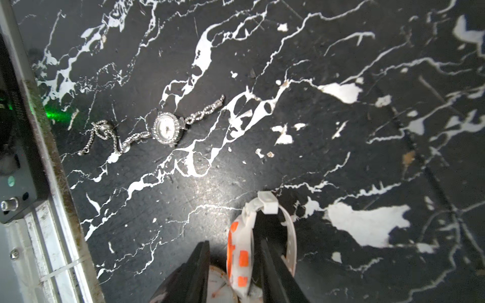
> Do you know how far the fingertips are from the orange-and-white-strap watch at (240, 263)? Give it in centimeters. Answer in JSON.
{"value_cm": 0.9}
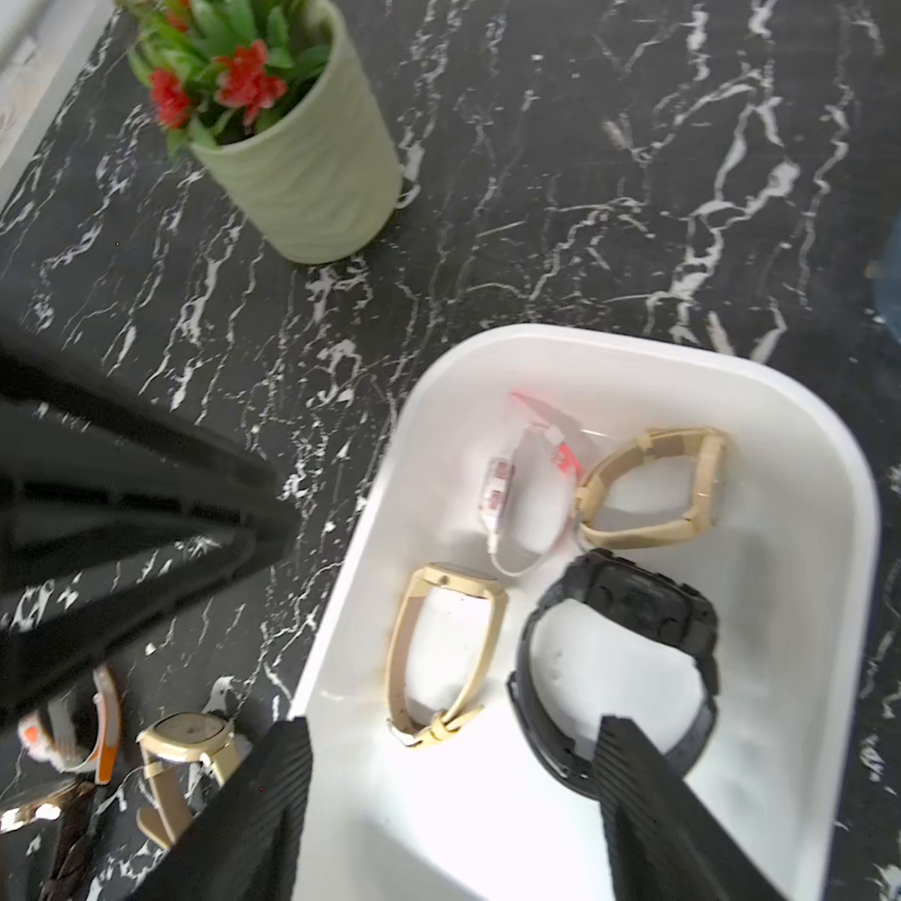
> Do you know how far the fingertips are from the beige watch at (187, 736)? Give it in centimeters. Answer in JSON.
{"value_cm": 21.4}
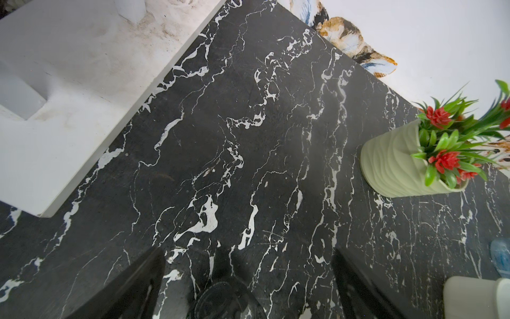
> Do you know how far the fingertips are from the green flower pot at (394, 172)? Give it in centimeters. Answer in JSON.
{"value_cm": 26.4}
